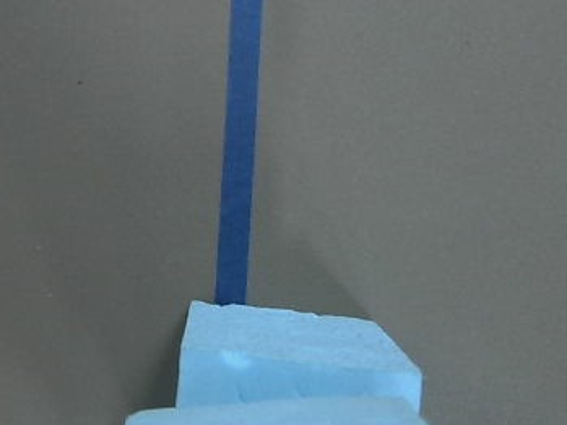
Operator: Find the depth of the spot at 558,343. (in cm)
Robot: 25.3 centimetres.
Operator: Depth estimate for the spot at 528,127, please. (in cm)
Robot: 24.8 centimetres.
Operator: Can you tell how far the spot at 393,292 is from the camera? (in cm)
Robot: 24.7 centimetres.
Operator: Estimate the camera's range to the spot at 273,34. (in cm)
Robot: 23.8 centimetres.
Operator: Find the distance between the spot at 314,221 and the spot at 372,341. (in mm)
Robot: 46 millimetres.
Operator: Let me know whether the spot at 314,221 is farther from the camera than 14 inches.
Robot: No.
